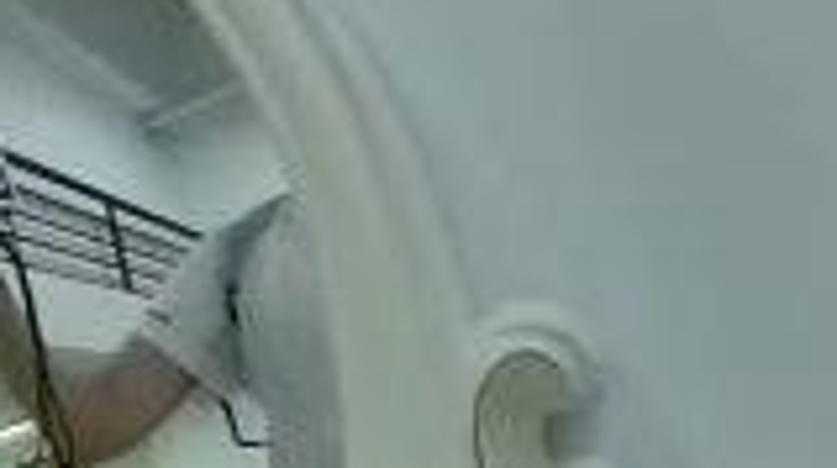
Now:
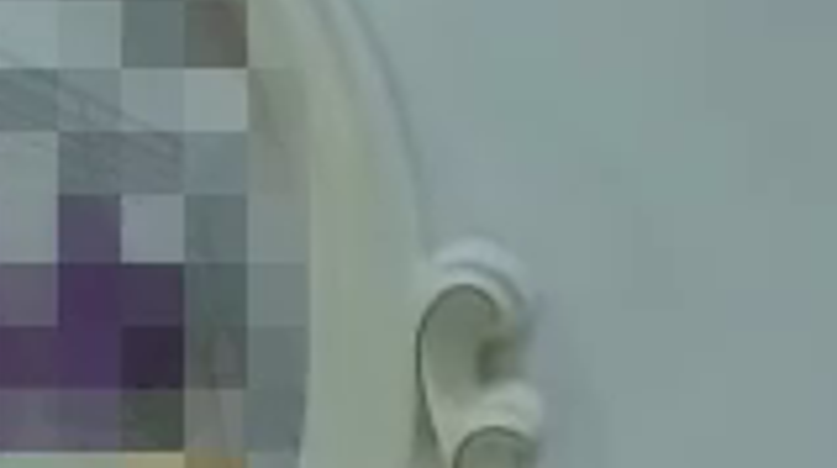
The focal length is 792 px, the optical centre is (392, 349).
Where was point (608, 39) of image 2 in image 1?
[652, 59]
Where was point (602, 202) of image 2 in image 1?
[668, 242]
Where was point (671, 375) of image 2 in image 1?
[768, 432]
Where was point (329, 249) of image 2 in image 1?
[362, 324]
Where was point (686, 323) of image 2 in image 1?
[779, 370]
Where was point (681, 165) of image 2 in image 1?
[752, 191]
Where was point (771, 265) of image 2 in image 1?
out of view
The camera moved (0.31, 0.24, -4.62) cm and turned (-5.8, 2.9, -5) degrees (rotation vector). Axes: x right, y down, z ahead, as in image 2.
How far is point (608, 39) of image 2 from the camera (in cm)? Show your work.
Match in image 1: (652, 59)
Lens distortion: too large to triangulate
Estimated depth ≈ 34.4 cm
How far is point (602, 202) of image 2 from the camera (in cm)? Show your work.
Match in image 1: (668, 242)
Lens distortion: too large to triangulate
Estimated depth ≈ 34.8 cm
